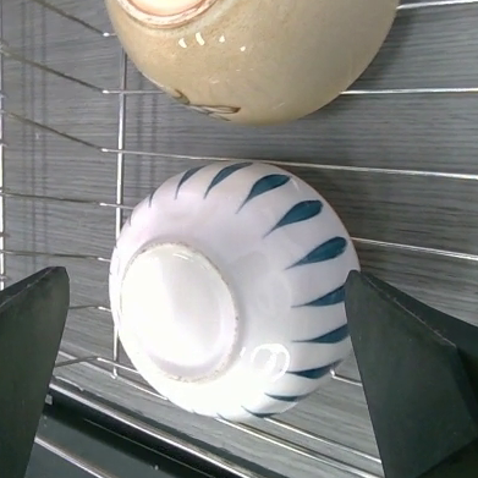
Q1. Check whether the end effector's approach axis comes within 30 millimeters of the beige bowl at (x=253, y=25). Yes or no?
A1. no

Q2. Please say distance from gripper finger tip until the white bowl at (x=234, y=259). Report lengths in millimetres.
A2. 19 millimeters

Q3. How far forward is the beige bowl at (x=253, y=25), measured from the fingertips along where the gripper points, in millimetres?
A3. 58 millimeters

